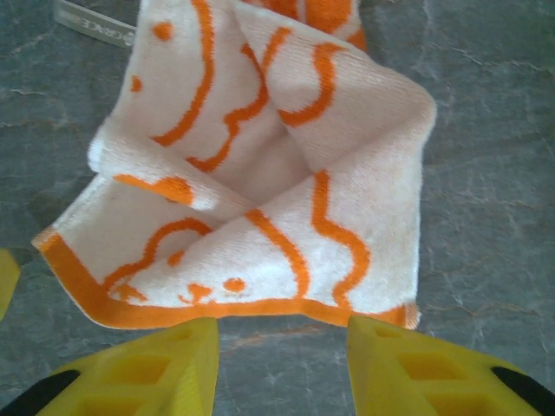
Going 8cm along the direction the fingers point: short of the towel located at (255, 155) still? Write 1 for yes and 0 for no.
1
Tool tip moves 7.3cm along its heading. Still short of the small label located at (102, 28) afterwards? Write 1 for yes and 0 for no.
1
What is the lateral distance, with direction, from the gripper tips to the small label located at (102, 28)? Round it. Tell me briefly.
11cm to the left to line up with the small label located at (102, 28).
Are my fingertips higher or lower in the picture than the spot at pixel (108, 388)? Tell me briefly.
The fingertips are higher in the picture.
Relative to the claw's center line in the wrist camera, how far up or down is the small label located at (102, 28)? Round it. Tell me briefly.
8cm up relative to the gripper axis.
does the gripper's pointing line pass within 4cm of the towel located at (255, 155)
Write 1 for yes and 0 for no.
1
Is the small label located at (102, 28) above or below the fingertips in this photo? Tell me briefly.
The small label located at (102, 28) appears above the fingertips in the photo.
